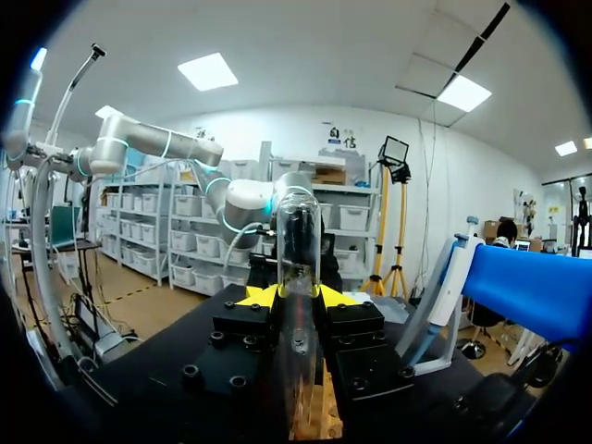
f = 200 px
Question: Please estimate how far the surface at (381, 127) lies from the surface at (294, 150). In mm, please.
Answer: around 1236 millimeters

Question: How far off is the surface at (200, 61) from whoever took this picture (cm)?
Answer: around 139 centimeters

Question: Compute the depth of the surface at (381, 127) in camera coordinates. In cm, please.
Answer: around 229 centimeters

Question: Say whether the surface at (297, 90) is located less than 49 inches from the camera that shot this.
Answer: no

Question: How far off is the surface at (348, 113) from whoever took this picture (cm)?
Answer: around 234 centimeters

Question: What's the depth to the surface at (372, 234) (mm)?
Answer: around 1768 millimeters

